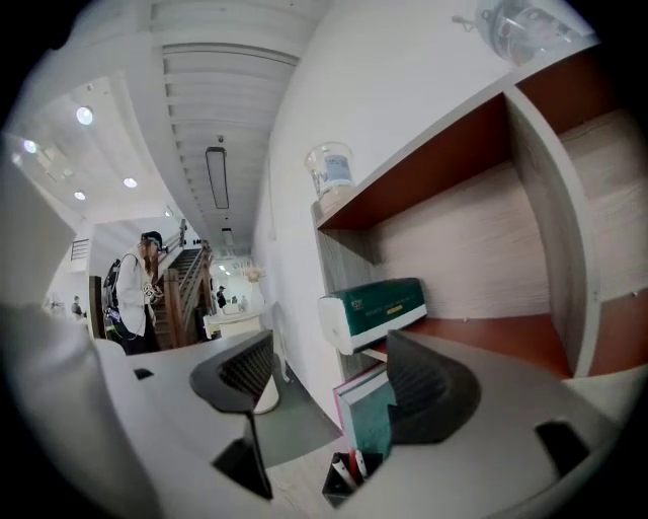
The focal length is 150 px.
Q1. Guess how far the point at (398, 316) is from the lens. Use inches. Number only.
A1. 8.0

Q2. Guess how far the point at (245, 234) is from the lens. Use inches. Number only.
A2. 161.4

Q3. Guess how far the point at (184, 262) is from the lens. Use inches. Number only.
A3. 144.6

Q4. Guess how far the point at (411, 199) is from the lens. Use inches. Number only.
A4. 8.4

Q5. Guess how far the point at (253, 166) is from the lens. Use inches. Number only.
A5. 73.5

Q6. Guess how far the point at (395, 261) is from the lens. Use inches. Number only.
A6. 11.3

